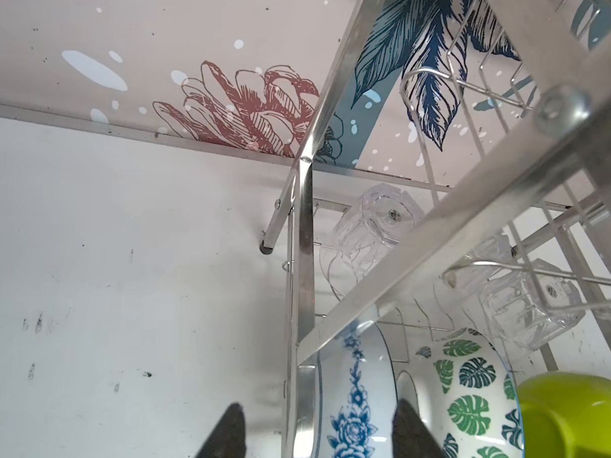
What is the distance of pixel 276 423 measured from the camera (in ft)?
1.048

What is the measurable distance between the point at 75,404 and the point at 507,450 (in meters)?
0.319

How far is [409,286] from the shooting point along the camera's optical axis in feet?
0.396

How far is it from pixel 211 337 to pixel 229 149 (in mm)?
254

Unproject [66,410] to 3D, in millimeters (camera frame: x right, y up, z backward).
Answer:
(-186, -131, -276)

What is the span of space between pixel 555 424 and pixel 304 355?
18.3 centimetres

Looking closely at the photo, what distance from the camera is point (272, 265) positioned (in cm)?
40.2

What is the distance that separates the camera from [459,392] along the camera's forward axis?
0.234 m

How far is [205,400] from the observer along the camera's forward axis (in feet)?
1.020

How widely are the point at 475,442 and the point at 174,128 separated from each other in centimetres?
46.0

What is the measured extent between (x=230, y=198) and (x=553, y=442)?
373 mm

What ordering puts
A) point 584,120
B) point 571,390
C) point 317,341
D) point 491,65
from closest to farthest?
point 584,120
point 317,341
point 571,390
point 491,65

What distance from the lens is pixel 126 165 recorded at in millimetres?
405

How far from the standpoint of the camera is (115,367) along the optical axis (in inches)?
11.86

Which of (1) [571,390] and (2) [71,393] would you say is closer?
(1) [571,390]

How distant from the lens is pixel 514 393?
229mm

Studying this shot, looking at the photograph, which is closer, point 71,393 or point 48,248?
point 71,393

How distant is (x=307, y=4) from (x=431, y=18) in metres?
0.151

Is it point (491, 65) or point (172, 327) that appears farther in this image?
point (491, 65)

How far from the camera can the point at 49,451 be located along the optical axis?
261 mm

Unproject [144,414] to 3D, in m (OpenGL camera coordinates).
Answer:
(-0.133, -0.143, -0.291)

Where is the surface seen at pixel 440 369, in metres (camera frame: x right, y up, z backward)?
(0.098, -0.094, -0.245)

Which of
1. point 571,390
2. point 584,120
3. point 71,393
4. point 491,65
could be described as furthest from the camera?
point 491,65
